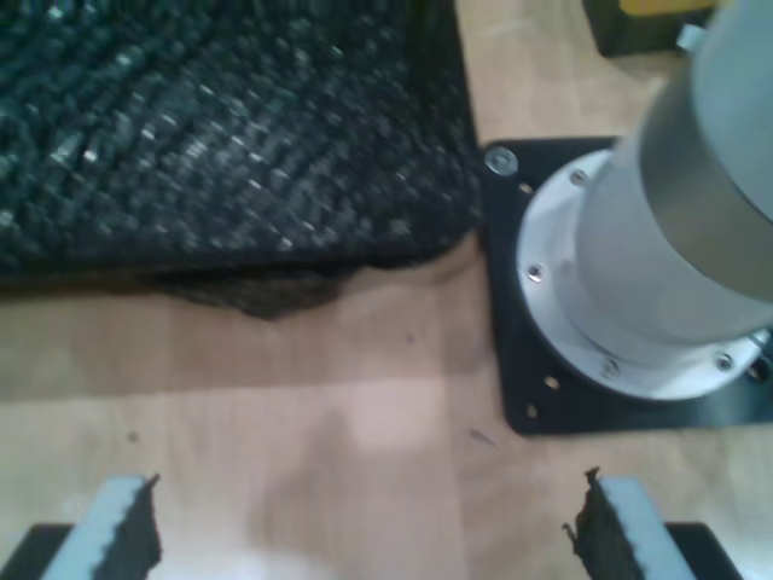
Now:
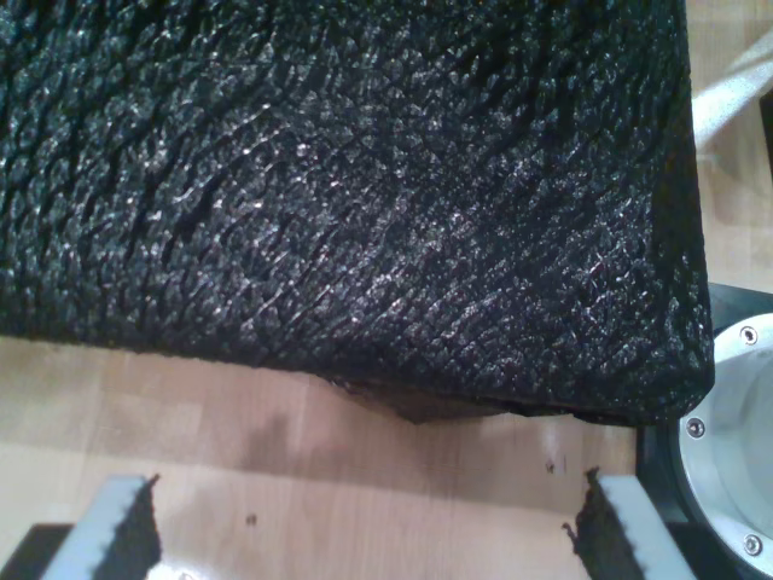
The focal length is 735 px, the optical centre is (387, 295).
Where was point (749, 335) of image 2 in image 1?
[580, 178]
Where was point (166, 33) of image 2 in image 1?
out of view
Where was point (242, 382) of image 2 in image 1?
[104, 319]
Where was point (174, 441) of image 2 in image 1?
[50, 384]
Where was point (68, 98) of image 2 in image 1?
out of view
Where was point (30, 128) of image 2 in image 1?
out of view
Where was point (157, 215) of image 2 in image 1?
out of view
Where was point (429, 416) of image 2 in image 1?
[272, 309]
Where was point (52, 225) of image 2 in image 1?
out of view
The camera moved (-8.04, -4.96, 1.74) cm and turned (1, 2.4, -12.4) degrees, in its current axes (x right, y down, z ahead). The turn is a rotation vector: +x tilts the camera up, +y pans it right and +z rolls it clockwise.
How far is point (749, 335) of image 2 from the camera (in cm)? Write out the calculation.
In image 1: (580, 178)
Lens distortion: small
Without the rotation = (580, 178) rotated by (-1, -2.4, 12.4) degrees = (566, 232)
Parallax in x = 566 - 749 = -183 px
Pixels from centre = 566 - 387 = 179 px
Depth = (focal length * move right - pixels from centre * move ahead) / parallax = (735 * (-8.04) - 179 * 1.74) / (-183) = (-5909.4 - 311.46) / (-183) = -6220.86 / (-183) = 34.0 cm
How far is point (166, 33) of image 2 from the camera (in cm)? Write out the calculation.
In image 1: out of view, so can't triangulate
Depth ≈ 25.2 cm
